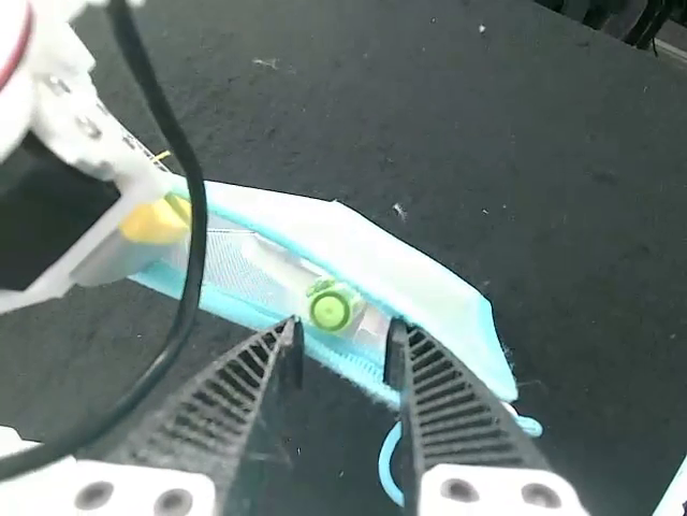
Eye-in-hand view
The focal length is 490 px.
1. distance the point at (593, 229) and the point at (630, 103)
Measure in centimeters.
10.0 cm or so.
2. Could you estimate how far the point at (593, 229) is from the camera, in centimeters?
Roughly 30.5 cm from the viewpoint.
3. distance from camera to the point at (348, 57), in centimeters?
I'd say 36.5 cm.
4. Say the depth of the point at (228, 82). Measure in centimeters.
Close to 36.6 cm.
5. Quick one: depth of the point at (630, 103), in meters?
0.332 m or so.
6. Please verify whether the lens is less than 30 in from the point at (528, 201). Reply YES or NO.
YES.
